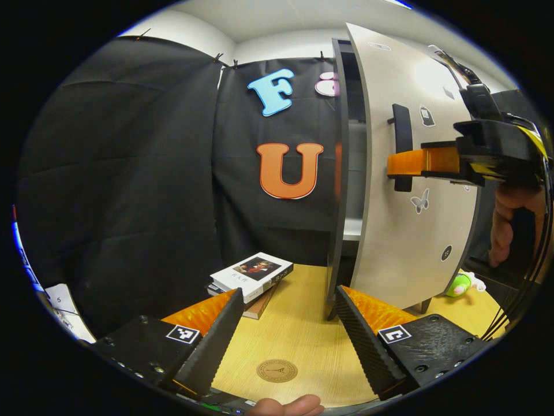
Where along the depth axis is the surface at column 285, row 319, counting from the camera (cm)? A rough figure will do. 47 cm.
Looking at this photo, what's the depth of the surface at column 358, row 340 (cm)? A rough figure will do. 8 cm.
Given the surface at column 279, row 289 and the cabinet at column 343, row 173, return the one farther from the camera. The surface at column 279, row 289.
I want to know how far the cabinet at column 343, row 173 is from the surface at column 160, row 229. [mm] 807 mm.
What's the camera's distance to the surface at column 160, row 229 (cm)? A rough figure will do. 74 cm.
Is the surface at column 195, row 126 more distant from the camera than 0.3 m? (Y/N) Y.
